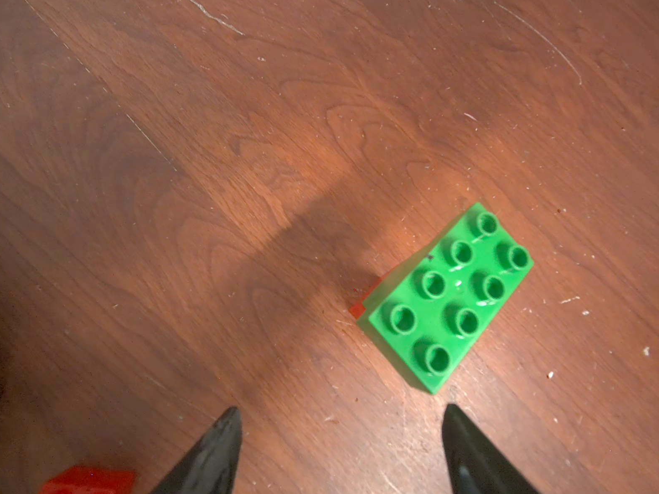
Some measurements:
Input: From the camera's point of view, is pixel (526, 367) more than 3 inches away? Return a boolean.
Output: True
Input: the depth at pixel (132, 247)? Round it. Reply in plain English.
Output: Pixel (132, 247) sits about 7 inches away.
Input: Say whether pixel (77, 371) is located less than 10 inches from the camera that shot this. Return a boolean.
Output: True
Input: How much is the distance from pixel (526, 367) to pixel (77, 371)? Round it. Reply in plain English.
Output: I'd say 11 inches.
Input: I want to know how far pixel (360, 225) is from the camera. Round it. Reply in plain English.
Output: I'd estimate 8 inches.
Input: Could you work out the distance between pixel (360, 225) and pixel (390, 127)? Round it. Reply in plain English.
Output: About 3 inches.
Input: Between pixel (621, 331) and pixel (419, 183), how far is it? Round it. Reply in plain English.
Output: ~7 inches
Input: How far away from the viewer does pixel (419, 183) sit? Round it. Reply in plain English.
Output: Pixel (419, 183) sits about 9 inches away.
